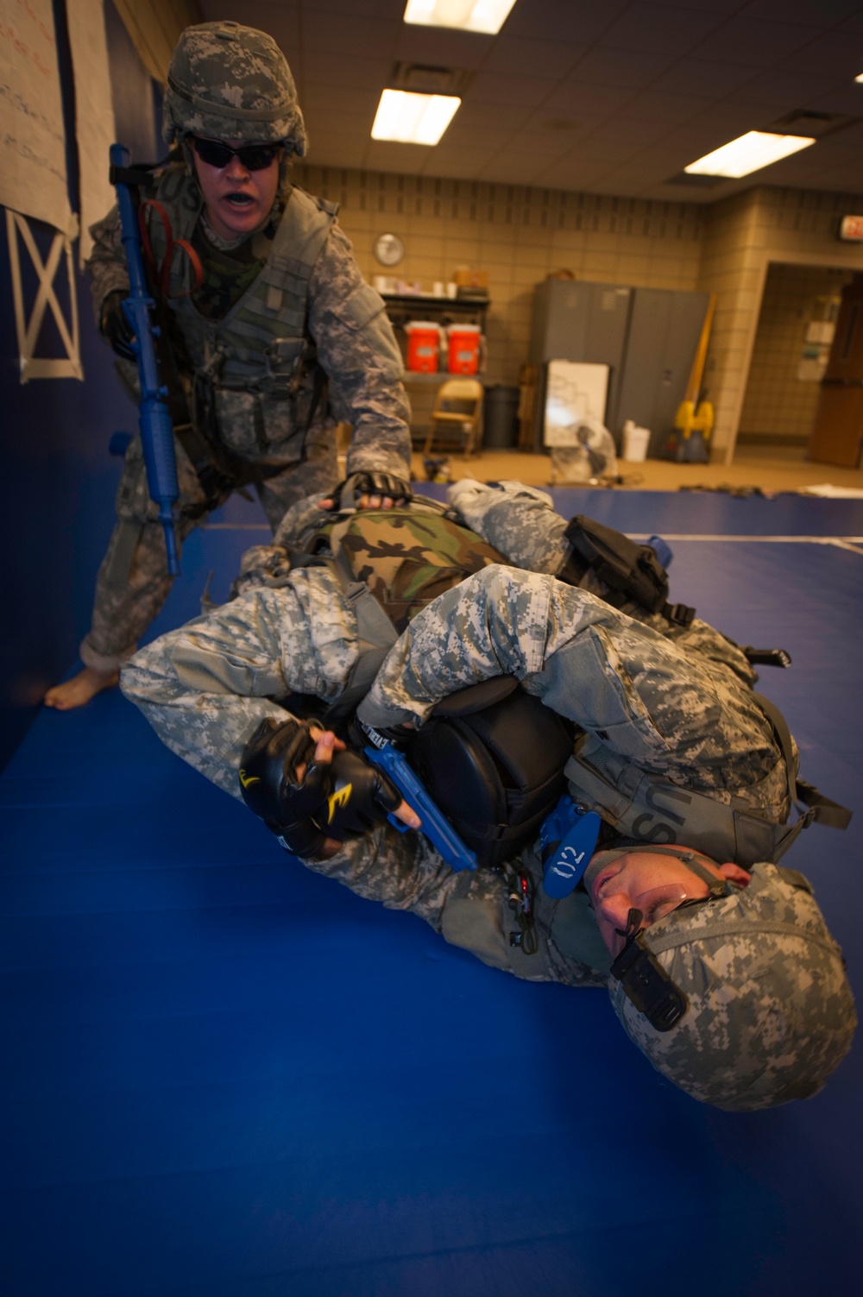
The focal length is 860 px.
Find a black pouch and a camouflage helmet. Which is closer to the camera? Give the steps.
Black pouch: pixel (494, 765), depth ≈ 101.3 cm
Camouflage helmet: pixel (749, 997), depth ≈ 79.0 cm
Comparison: 79.0 < 101.3
Closer: camouflage helmet
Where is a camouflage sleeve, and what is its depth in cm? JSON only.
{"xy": [582, 677], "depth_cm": 96.2}
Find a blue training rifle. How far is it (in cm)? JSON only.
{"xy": [146, 366], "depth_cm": 153.9}
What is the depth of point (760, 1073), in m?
0.792
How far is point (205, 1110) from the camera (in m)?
0.881
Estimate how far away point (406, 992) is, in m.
1.031
